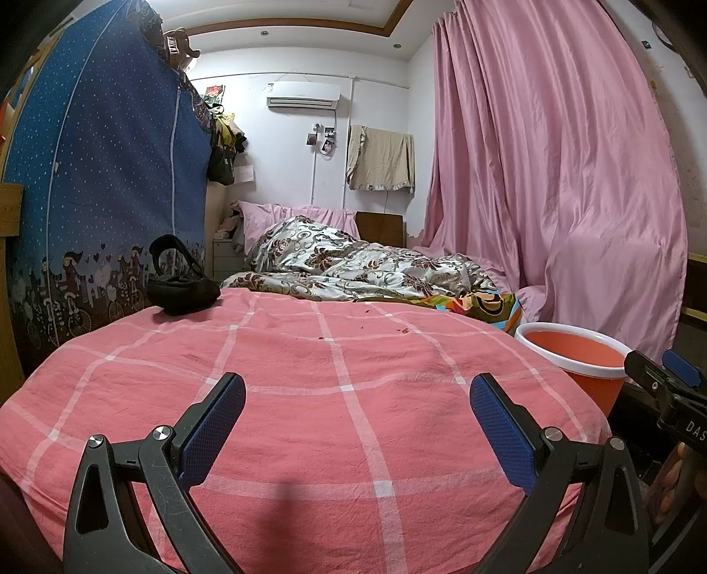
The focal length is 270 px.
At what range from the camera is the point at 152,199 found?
900 millimetres

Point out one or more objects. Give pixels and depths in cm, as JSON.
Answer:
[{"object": "pink checked bedspread", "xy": [309, 398], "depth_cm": 18.7}, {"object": "patterned quilt", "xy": [354, 270], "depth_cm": 127.9}, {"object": "black pouch", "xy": [181, 292], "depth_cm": 30.3}]

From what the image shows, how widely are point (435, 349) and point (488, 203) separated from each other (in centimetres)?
147.9

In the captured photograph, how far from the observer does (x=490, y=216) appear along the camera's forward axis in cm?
139.6

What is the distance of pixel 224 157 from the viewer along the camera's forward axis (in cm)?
180.0

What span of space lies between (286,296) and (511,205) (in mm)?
1423

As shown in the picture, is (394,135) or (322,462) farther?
(394,135)

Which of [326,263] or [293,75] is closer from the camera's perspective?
[326,263]

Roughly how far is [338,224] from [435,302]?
6.449ft

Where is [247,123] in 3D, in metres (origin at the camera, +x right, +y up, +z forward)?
(-1.176, 1.928, 2.377)

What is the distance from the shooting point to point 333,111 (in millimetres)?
2550

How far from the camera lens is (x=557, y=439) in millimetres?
58

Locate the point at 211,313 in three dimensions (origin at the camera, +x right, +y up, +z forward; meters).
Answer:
(-0.198, -0.021, 0.341)

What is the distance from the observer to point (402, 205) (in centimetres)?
291.3

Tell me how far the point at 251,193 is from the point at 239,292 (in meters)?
2.52

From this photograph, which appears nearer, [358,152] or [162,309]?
[162,309]

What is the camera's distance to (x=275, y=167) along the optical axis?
101.18 inches

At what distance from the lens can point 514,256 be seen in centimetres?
125.8
